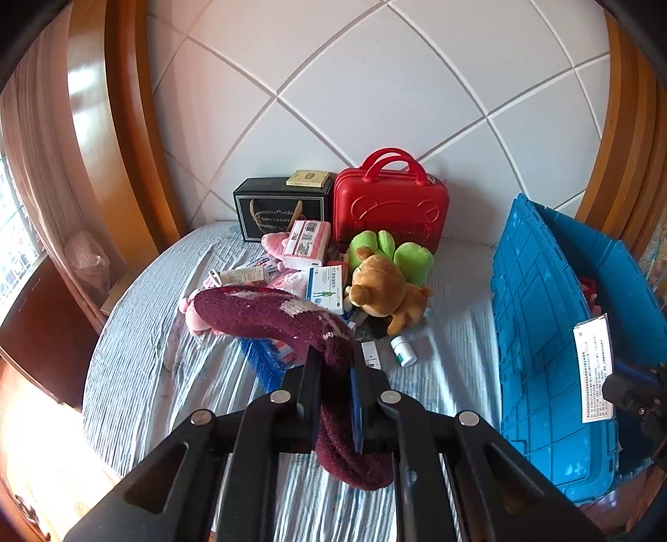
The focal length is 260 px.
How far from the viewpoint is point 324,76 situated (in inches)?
20.58

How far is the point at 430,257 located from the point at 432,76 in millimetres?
483

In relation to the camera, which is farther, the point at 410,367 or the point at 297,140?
the point at 297,140

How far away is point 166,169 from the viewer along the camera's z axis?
709 millimetres

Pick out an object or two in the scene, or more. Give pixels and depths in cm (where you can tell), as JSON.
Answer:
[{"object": "red hard case", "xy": [390, 209], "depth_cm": 58.9}, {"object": "black box", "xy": [279, 209], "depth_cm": 68.0}, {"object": "white padded headboard", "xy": [375, 84], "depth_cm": 51.8}, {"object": "brown teddy bear", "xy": [384, 292], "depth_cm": 46.1}, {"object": "white bottle", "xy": [403, 351], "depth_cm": 48.2}, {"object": "maroon knitted hat", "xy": [267, 311]}]

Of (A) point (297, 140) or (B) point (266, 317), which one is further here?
(A) point (297, 140)

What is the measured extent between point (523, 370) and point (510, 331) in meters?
0.09

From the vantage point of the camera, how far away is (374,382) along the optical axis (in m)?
0.08

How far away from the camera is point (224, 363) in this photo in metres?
0.49

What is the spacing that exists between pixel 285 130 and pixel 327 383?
74.5cm

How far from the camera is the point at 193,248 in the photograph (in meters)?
0.78

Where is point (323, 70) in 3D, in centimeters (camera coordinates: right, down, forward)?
(-2.5, -55.9, 50.9)

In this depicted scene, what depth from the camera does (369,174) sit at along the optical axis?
563 mm

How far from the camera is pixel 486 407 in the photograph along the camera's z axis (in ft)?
1.32

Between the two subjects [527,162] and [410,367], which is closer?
[410,367]

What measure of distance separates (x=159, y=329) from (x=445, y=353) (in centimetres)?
68.5

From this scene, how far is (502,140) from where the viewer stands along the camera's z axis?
536 millimetres

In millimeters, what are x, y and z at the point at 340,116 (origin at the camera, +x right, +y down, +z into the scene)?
(22, -453, 600)
